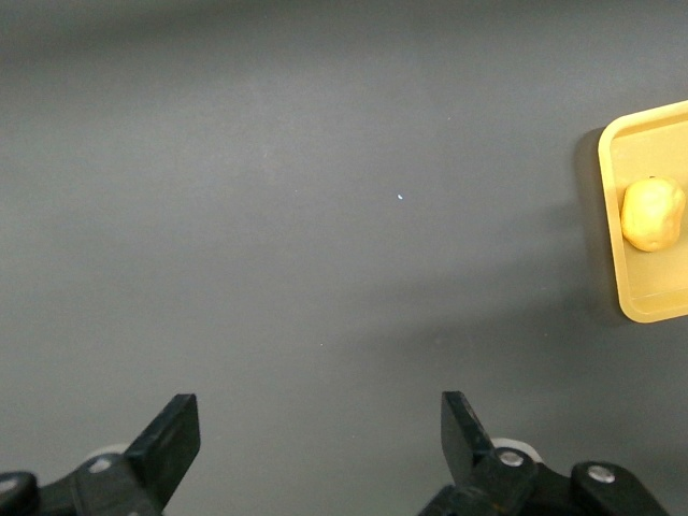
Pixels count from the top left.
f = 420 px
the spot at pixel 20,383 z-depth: 596 mm
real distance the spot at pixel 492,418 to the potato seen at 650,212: 335 mm
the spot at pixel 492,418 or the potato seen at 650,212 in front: the potato seen at 650,212
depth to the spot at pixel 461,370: 579 mm
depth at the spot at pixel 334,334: 574 mm
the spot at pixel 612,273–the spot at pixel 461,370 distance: 239 mm
